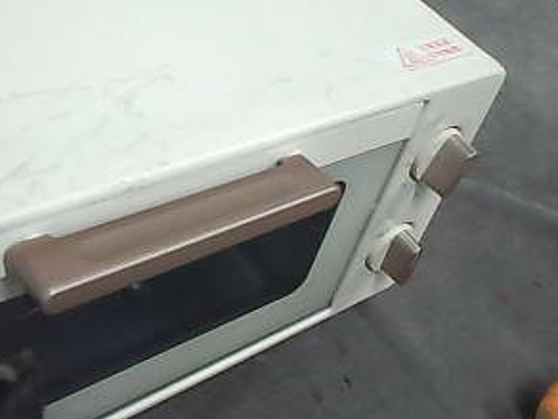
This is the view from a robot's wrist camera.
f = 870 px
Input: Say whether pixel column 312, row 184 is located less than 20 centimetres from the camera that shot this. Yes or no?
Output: no
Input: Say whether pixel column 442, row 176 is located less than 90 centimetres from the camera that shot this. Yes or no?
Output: yes
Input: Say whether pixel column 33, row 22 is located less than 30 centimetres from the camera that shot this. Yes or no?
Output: no
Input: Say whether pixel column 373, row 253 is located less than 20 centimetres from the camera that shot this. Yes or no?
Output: no
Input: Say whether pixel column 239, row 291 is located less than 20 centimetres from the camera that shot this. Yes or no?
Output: no
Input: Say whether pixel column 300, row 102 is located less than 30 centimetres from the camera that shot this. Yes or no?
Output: no
